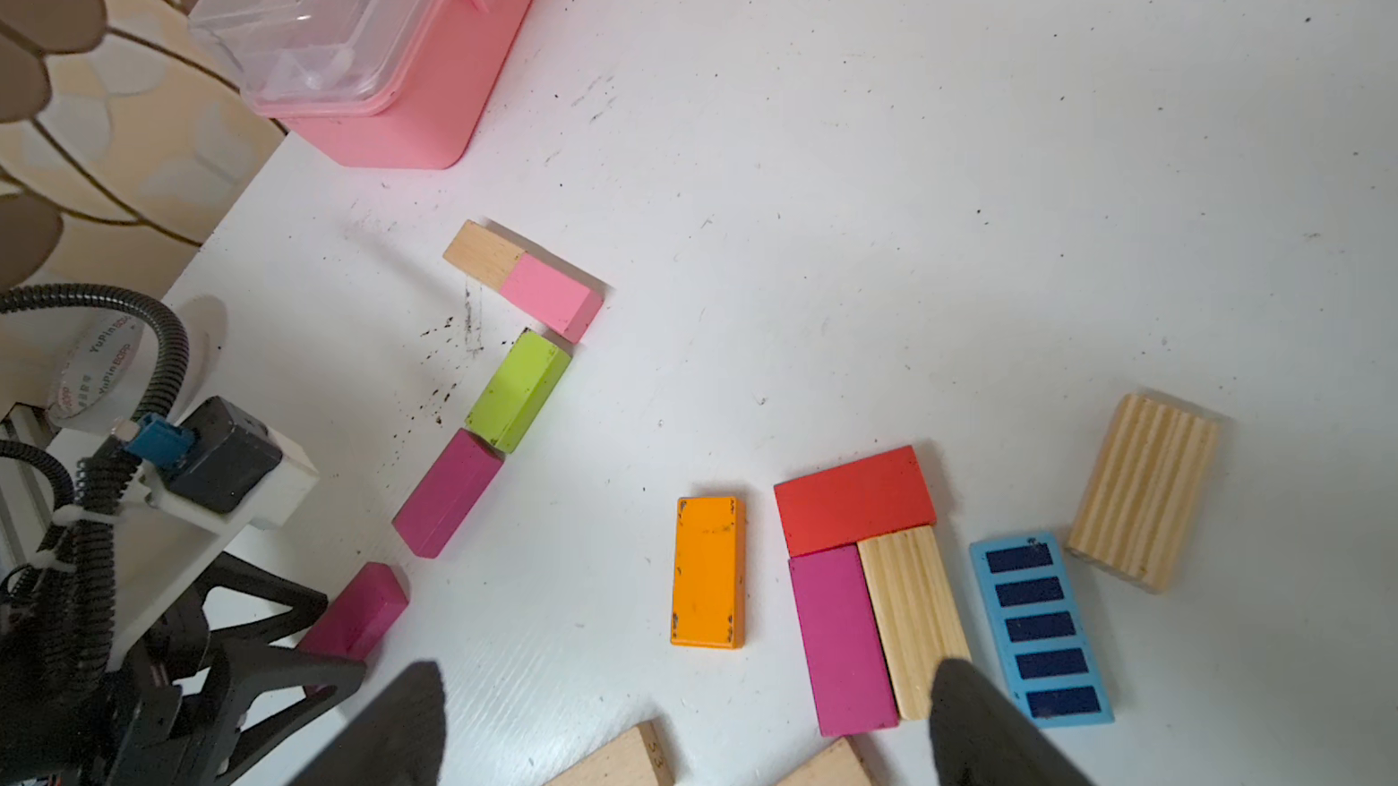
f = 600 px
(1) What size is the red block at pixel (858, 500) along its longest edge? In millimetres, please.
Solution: roughly 59 millimetres
